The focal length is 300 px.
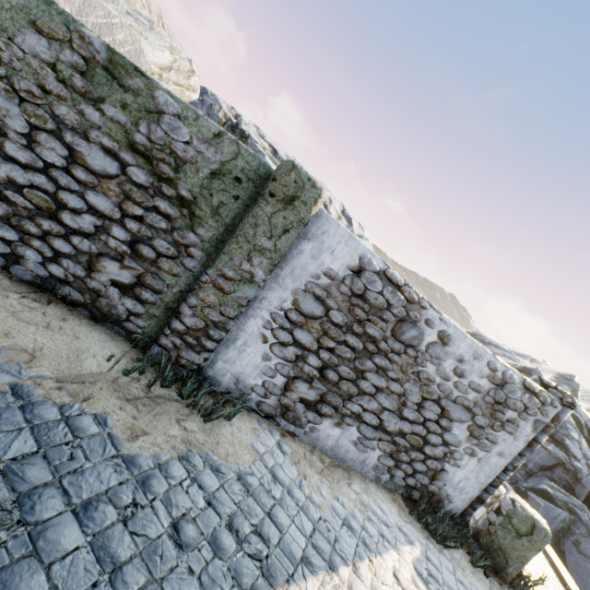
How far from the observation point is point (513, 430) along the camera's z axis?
5176mm

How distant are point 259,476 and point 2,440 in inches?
95.1

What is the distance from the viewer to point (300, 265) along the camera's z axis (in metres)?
4.07

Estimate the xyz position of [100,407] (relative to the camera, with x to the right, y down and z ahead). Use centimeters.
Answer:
(-190, 111, 289)

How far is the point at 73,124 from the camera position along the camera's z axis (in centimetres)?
341

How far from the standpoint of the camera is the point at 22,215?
356 centimetres

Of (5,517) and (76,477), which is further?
(76,477)

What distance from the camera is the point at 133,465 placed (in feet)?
8.55

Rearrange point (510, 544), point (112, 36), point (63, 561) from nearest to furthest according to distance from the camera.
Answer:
point (63, 561) < point (510, 544) < point (112, 36)

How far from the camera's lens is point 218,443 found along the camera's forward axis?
11.4 feet

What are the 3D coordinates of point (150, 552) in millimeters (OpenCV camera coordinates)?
(-1046, 1868, 2139)

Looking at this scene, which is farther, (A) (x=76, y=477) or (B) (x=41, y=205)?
(B) (x=41, y=205)

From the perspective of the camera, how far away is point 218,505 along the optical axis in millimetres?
2801

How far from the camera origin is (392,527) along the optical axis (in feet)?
14.1

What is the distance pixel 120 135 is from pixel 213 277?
196 centimetres

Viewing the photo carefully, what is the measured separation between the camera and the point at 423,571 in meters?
3.91

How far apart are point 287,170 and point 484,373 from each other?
4.45m

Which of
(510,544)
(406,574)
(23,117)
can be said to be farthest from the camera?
(510,544)

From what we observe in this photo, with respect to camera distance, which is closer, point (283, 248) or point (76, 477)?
point (76, 477)

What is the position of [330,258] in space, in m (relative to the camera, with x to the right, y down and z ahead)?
(0.49, -0.51, 4.10)

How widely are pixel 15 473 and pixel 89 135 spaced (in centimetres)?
343

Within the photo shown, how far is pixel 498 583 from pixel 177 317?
6.70m

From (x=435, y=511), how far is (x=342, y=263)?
500 centimetres
